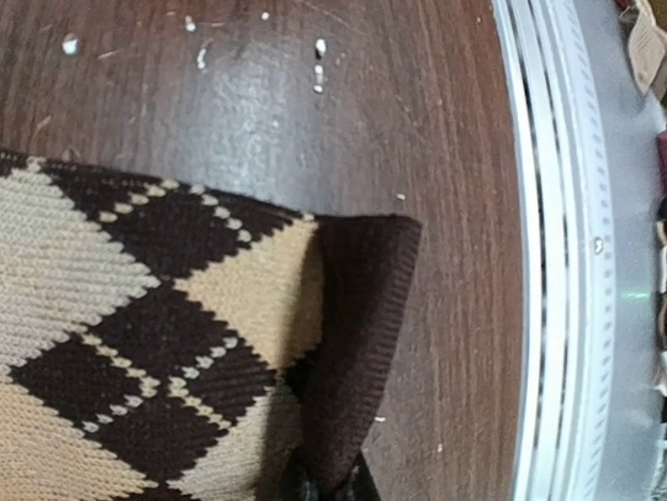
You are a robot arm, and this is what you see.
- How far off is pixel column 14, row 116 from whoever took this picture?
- Close to 0.061 m.
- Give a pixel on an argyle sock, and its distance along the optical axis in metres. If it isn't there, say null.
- column 101, row 339, 0.065 m
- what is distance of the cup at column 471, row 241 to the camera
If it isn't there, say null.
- null
